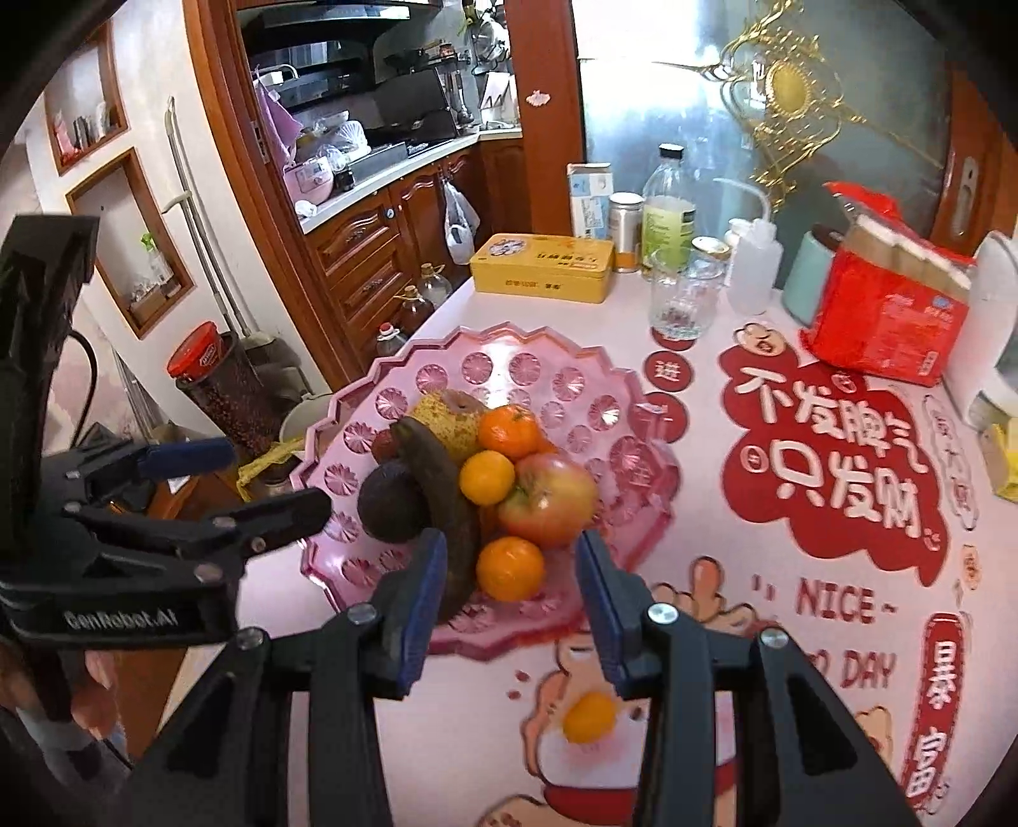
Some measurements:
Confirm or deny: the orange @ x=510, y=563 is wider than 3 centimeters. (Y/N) Y
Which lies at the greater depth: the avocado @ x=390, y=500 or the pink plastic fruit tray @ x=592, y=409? pink plastic fruit tray
